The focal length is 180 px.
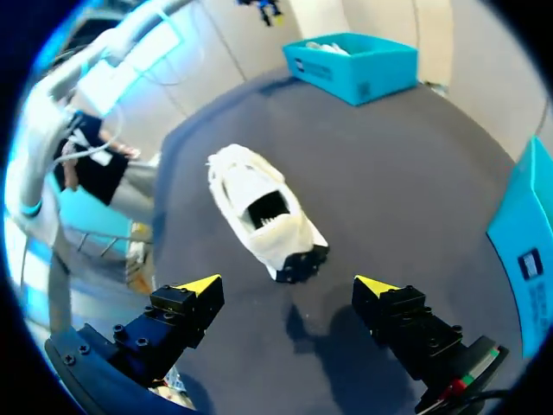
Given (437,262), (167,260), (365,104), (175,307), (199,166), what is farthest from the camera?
(199,166)

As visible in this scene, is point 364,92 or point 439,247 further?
point 364,92

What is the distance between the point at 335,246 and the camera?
0.26 m

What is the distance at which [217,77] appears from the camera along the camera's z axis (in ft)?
4.32

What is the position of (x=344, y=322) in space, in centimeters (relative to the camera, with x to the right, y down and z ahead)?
(7.5, 14.6, 20.4)

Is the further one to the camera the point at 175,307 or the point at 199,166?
the point at 199,166

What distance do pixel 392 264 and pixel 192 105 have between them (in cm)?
207.2

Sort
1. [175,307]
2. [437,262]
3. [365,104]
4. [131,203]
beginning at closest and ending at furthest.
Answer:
[175,307] < [437,262] < [365,104] < [131,203]

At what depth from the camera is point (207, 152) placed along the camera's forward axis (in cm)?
47.4

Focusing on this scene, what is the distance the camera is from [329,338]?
19.8 cm

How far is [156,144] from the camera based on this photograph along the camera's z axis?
1.63 meters

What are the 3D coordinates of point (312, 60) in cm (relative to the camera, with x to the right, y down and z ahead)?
(6.9, -43.4, 38.3)

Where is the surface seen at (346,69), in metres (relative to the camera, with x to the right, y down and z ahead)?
(0.132, -0.327, 0.305)

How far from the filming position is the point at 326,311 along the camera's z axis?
0.716 ft

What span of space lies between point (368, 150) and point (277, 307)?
32.1cm

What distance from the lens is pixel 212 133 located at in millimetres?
520

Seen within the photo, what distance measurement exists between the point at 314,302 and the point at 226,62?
1944 millimetres

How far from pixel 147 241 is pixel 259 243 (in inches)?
81.82

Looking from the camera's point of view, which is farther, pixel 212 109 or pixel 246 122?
pixel 212 109

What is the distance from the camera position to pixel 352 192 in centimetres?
28.7

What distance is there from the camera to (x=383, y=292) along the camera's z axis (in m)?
0.08

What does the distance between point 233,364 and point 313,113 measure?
55.7cm

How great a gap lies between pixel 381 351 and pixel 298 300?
5.67 inches
